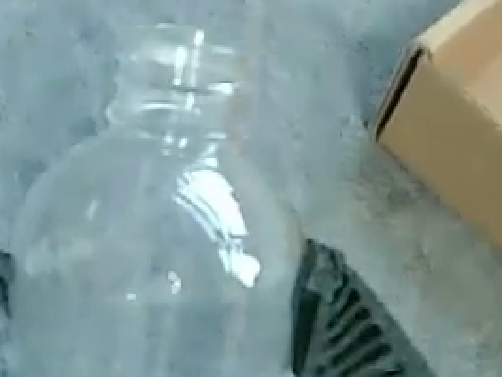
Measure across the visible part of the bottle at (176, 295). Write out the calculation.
Actual size ≈ 4.0 cm
Opposite edges: (14, 295), (289, 295)
Size in the image = 289 - 14 = 275 px
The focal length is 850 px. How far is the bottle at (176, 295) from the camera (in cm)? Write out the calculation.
Distance from the camera = focal length * actual size / size in the image = 850 * 4.0 / 275 = 12.4 cm
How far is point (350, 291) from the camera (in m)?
0.11
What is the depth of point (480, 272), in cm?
22.0
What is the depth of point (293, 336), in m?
0.12
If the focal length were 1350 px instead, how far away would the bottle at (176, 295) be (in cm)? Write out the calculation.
Distance from the camera = focal length * actual size / size in the image = 1350 * 4.0 / 275 = 19.6 cm
